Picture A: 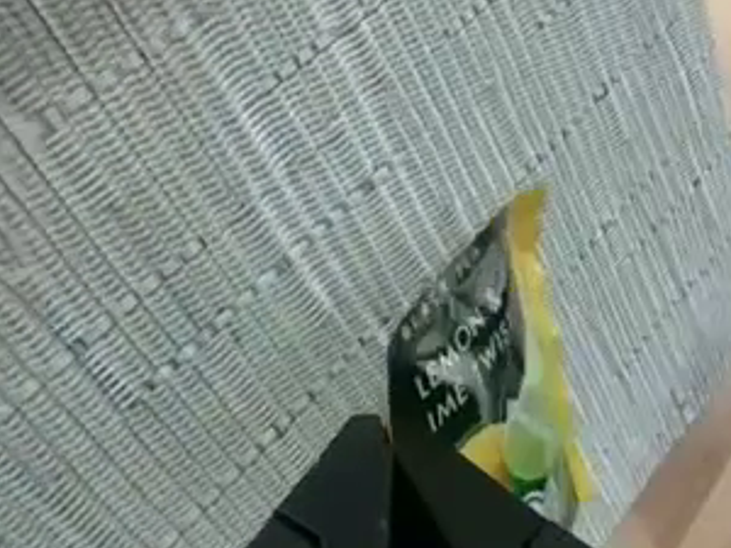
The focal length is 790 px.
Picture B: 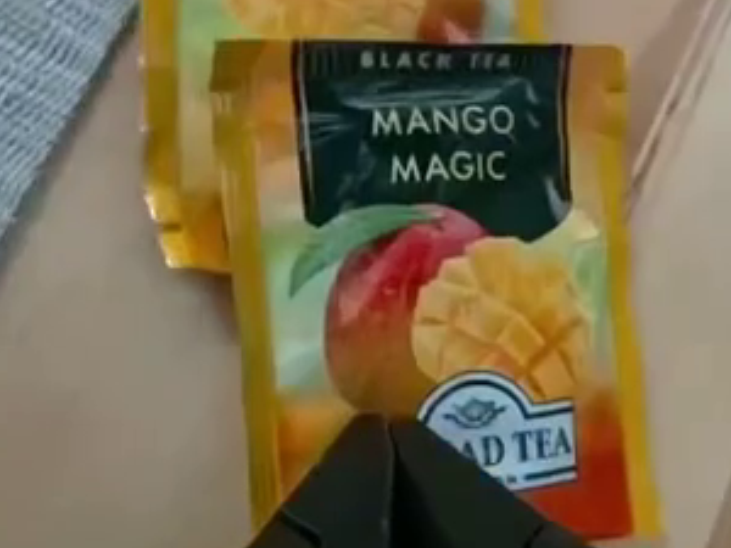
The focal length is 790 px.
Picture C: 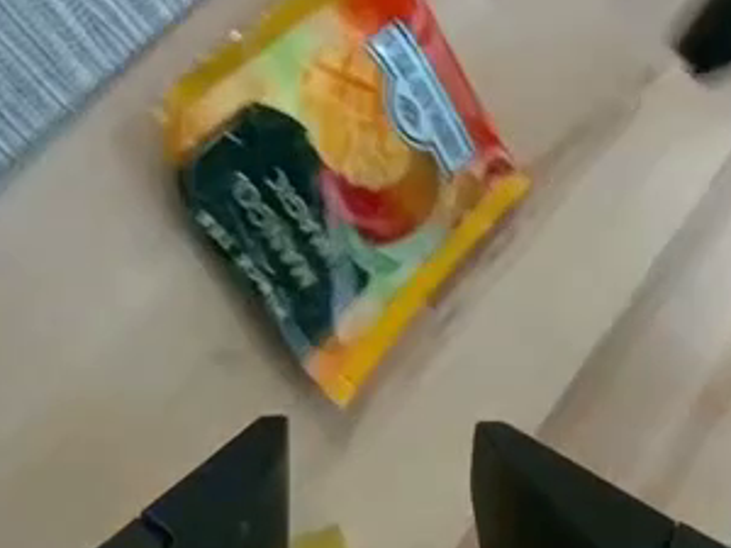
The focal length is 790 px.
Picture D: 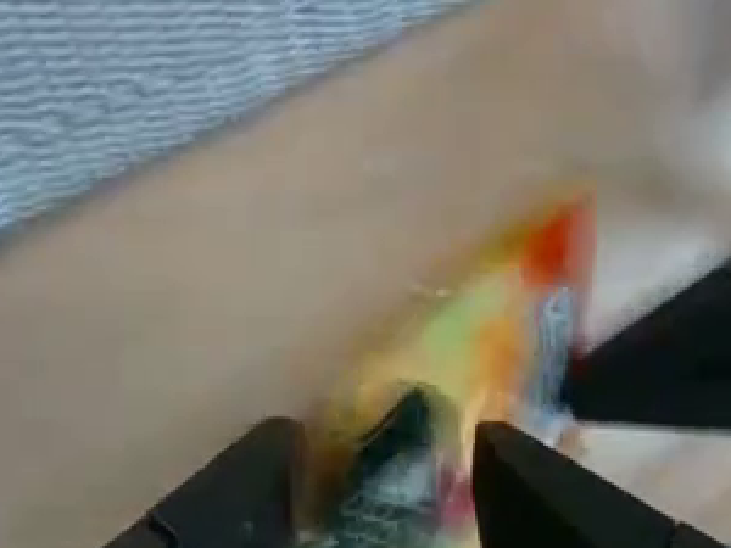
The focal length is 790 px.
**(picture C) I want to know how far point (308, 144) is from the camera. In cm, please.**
Roughly 15.1 centimeters.

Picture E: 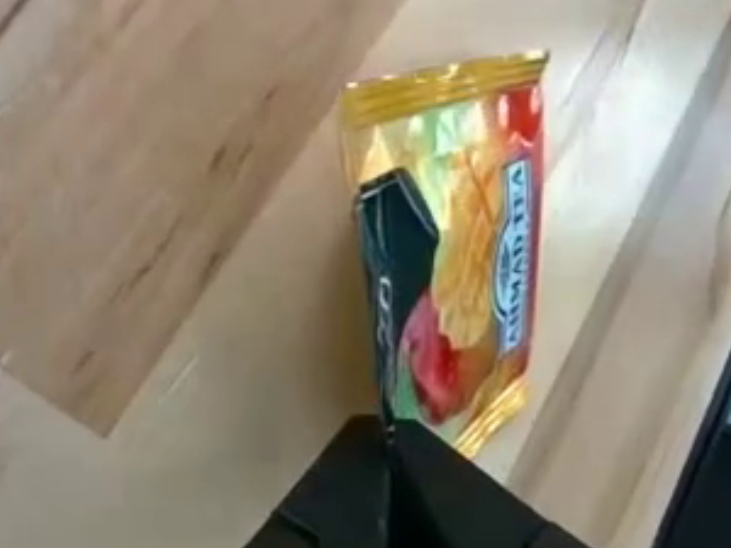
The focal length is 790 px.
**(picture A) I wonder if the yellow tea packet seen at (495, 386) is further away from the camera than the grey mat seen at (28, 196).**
yes

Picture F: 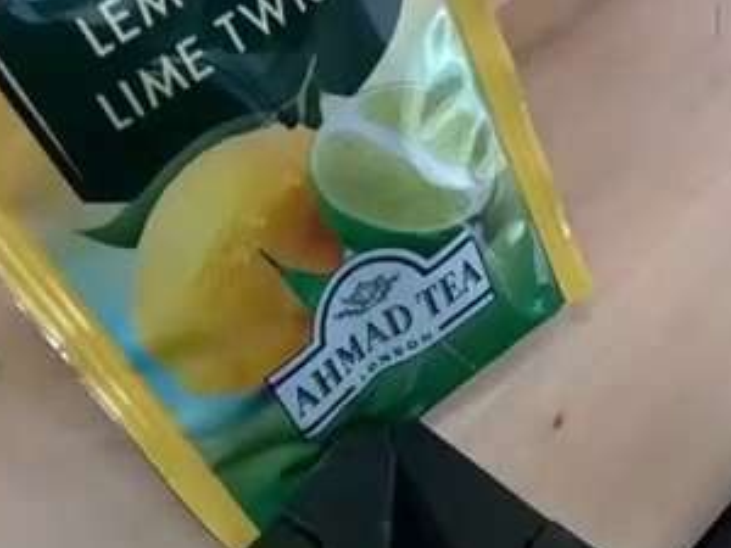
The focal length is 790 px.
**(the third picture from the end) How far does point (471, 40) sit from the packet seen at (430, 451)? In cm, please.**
It comes to 6.5 centimeters.

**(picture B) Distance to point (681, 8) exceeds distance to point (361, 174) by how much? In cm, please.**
Something like 3.4 centimeters.

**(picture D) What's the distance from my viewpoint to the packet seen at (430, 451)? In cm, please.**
Approximately 13.1 centimeters.

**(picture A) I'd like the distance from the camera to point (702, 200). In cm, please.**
18.7 centimeters from the camera.

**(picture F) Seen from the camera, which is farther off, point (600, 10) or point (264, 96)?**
The more distant is point (600, 10).

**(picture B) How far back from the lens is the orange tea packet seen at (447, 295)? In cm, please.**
9.6 centimeters from the camera.

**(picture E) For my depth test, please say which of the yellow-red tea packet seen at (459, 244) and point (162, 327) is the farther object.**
The farther one is the yellow-red tea packet seen at (459, 244).

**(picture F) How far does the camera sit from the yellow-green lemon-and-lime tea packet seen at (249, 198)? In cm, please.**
Somewhere near 7.8 centimeters.

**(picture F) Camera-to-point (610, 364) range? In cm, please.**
Estimated at 10.5 centimeters.

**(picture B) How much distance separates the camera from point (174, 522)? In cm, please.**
Approximately 9.1 centimeters.

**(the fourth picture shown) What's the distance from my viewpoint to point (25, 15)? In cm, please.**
Somewhere near 7.4 centimeters.

